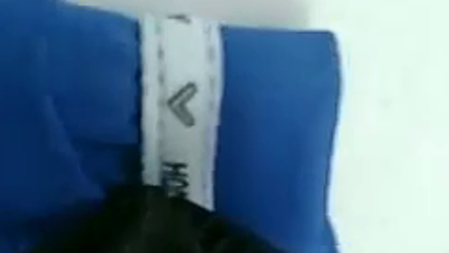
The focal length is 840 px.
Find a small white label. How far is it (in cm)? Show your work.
Pixel: (180, 44)
Endpoints: (181, 15), (181, 195)
Apparent size = 195 − 15 = 180 px
Real size ≈ 2.6 cm
Distance from the camera = focal length × real size ÷ apparent size = 840 × 2.6 ÷ 180 = 12.1 cm
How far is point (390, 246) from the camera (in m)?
0.133
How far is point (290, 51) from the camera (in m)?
0.116
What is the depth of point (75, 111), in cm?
11.5
